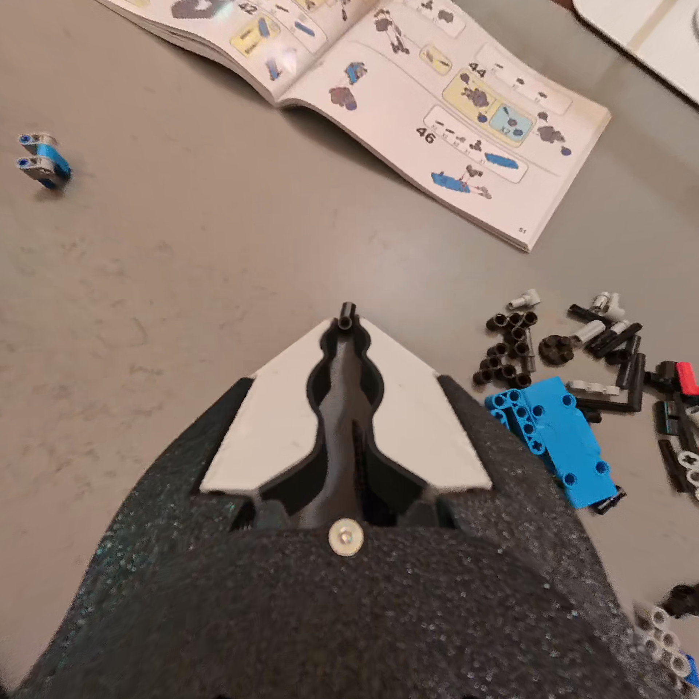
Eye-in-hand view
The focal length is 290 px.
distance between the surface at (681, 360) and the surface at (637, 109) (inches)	7
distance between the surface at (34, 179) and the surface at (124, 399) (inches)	5
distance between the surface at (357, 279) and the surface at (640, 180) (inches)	8
